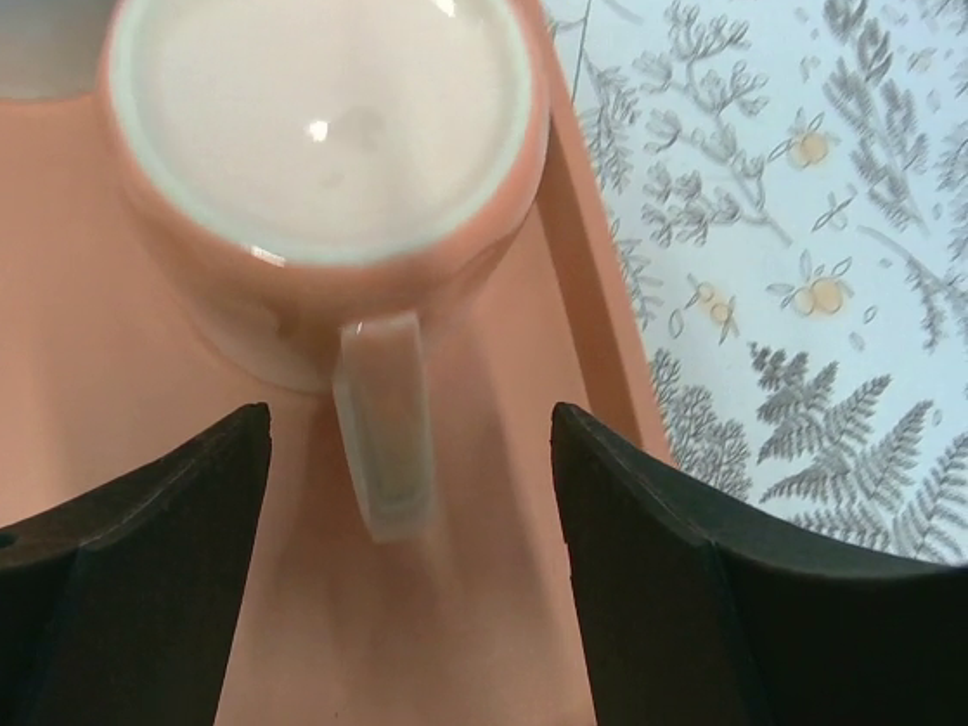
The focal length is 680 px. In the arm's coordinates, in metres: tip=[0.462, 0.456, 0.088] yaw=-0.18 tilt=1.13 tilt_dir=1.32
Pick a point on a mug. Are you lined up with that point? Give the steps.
Mug: at (328, 97)
Spot straight below the gripper: (408, 419)
Offset right in the picture ≈ -0.022 m
Offset up in the picture ≈ 0.047 m
Picture right, in the arm's axes = (cos(yaw), sin(yaw)) = (cos(-0.18), sin(-0.18)) = (0.984, -0.179)
Picture up, in the arm's axes = (-sin(yaw), cos(yaw)) = (0.179, 0.984)
Move = offset right · picture right + offset up · picture up = -0.022 · (0.984, -0.179) + 0.047 · (0.179, 0.984) = (-0.013, 0.050) m
Goal = tip + move = (0.462, 0.456) + (-0.013, 0.050) = (0.449, 0.506) m
Length of the move = √((-0.013)² + 0.050²) = 0.052 m
Lined up (within 0.02 m)? 0.052 ≥ 0.02, so no
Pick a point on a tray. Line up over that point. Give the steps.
Tray: at (30, 363)
Spot straight below the gripper: (408, 419)
Offset right in the picture ≈ -0.098 m
Offset up in the picture ≈ 0.018 m
Picture right, in the arm's axes = (cos(yaw), sin(yaw)) = (cos(-0.18), sin(-0.18)) = (0.984, -0.179)
Picture up, in the arm's axes = (-sin(yaw), cos(yaw)) = (0.179, 0.984)
Move = offset right · picture right + offset up · picture up = -0.098 · (0.984, -0.179) + 0.018 · (0.179, 0.984) = (-0.093, 0.035) m
Goal = tip + move = (0.462, 0.456) + (-0.093, 0.035) = (0.369, 0.491) m
Length of the move = √((-0.093)² + 0.035²) = 0.099 m
Lined up to begin with (within 0.02 m)? 0.099 ≥ 0.02, so no
